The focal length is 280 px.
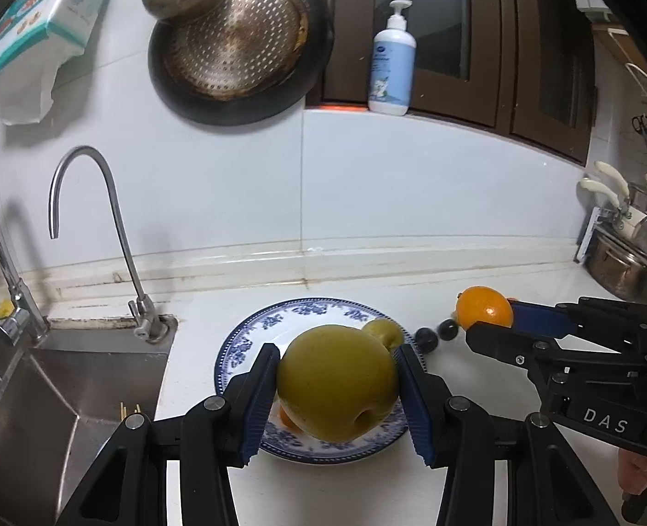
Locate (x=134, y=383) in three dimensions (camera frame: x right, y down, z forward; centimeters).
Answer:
(-22.7, 13.9, 25.8)

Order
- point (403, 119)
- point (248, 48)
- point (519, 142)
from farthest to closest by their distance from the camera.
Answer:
point (519, 142)
point (403, 119)
point (248, 48)

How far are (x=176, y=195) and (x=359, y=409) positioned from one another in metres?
0.364

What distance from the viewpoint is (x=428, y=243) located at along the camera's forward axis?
0.452 m

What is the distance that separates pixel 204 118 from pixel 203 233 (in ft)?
0.533

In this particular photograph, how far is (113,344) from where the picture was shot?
0.306m

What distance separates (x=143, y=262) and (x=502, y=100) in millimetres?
699

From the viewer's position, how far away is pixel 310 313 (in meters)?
0.353

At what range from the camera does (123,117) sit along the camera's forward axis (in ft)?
0.887

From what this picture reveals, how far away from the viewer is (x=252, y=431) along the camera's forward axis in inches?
2.85

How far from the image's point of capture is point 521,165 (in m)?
0.404

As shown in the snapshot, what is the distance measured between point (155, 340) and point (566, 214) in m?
0.853

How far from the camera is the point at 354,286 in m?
0.424

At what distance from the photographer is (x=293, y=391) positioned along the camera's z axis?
0.306 ft

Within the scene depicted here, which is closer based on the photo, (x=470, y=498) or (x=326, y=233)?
(x=470, y=498)

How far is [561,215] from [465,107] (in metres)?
0.356

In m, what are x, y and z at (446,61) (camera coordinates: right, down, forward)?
(0.209, -0.359, 0.369)

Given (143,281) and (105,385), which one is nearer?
(105,385)

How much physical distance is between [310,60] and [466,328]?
312 mm

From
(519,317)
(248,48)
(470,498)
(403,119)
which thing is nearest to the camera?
(470,498)

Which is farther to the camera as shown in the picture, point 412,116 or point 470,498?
point 412,116

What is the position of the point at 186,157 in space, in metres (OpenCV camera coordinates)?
(-0.180, -0.140, 0.322)

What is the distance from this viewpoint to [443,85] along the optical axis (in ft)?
1.261
